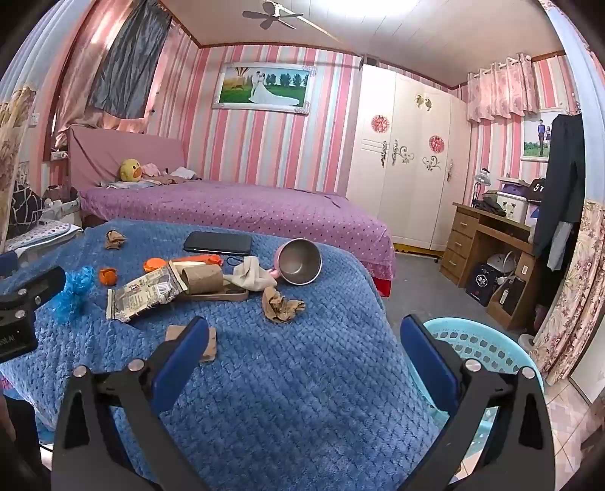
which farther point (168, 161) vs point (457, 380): point (168, 161)
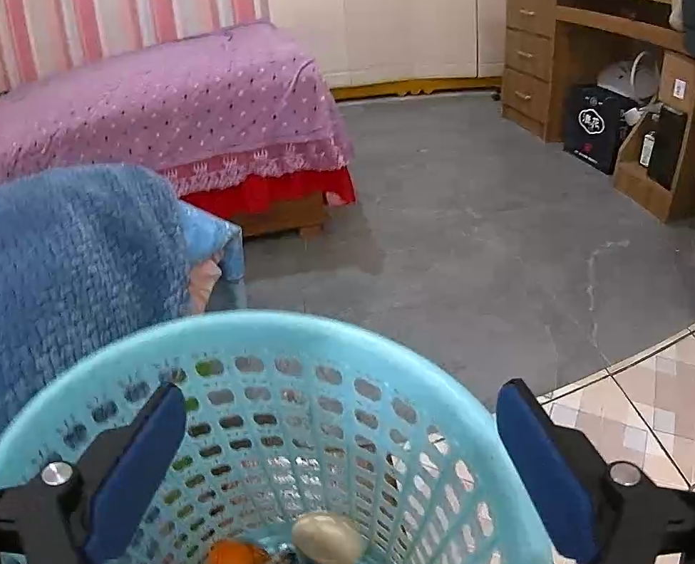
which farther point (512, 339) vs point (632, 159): point (632, 159)
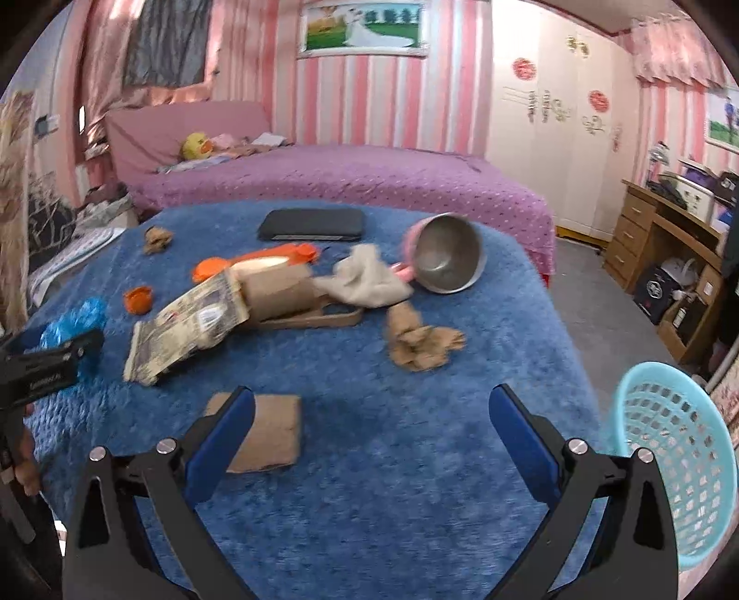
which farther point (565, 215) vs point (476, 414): point (565, 215)
